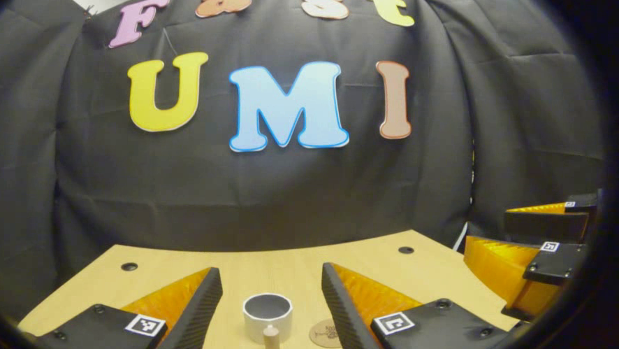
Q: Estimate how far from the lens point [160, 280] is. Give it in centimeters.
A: about 44.3 cm
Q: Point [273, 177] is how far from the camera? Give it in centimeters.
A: about 72.3 cm
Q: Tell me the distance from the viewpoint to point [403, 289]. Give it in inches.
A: about 19.1 in
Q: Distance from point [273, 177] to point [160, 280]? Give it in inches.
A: about 20.1 in
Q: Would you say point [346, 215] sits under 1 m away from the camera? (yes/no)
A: yes
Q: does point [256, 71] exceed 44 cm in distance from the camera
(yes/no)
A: yes
